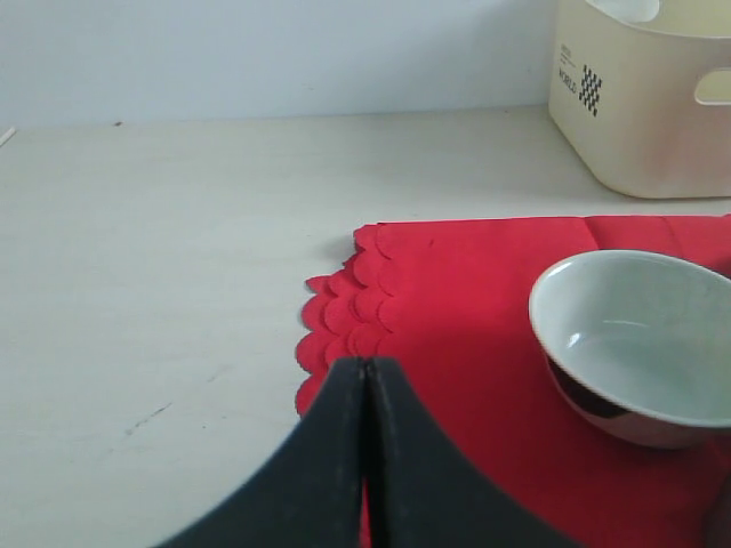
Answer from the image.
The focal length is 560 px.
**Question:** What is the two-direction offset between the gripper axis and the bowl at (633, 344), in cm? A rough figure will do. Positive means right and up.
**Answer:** 15, -9

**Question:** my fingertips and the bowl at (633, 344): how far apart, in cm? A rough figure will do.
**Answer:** 26

